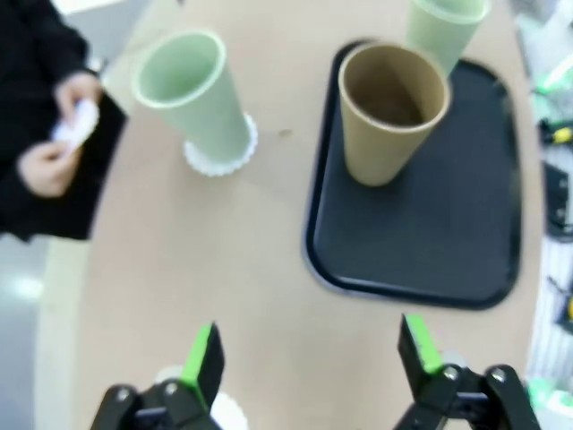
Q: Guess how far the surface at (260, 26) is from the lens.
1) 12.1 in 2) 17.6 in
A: 2
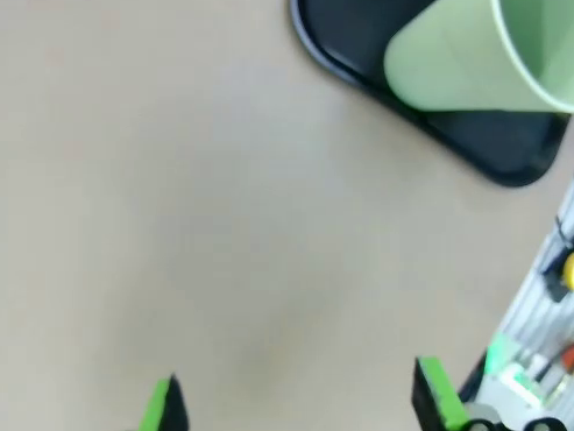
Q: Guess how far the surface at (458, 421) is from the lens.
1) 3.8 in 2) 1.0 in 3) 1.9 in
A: 1
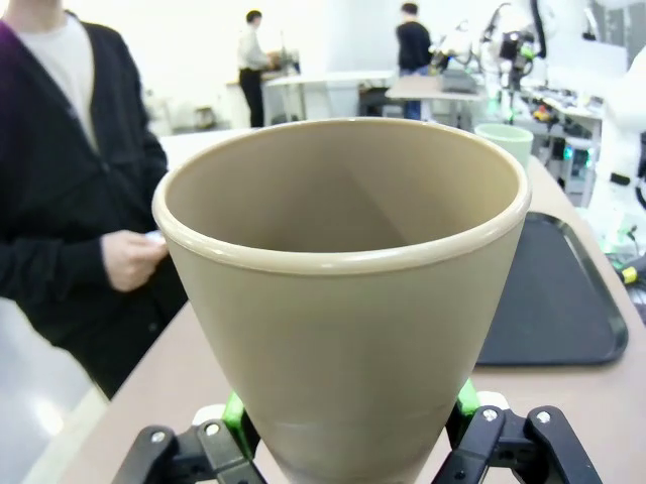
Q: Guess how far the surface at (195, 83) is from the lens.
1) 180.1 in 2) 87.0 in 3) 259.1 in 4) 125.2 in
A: 1
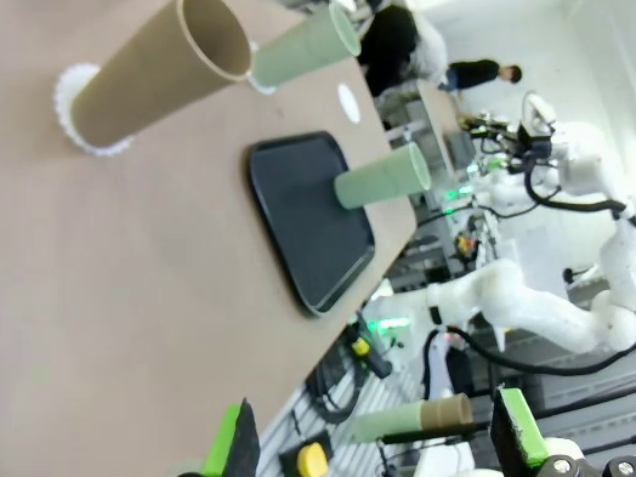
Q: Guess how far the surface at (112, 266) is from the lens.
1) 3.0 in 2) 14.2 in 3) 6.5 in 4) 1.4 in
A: 2
